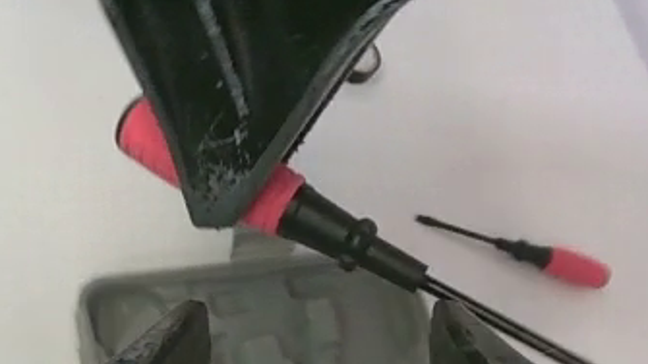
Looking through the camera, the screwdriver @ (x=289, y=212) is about 21 cm away.
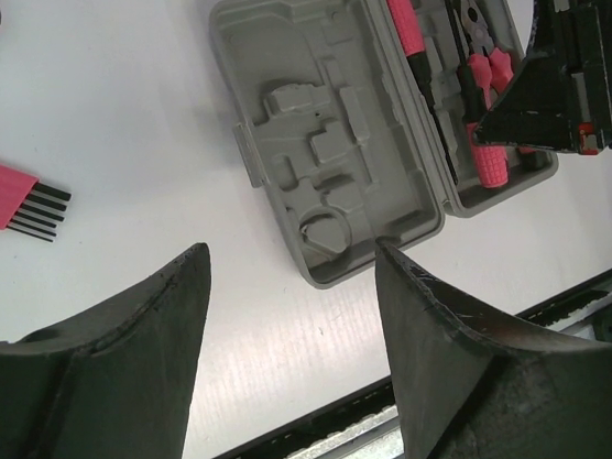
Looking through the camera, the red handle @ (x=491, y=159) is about 33 cm away.
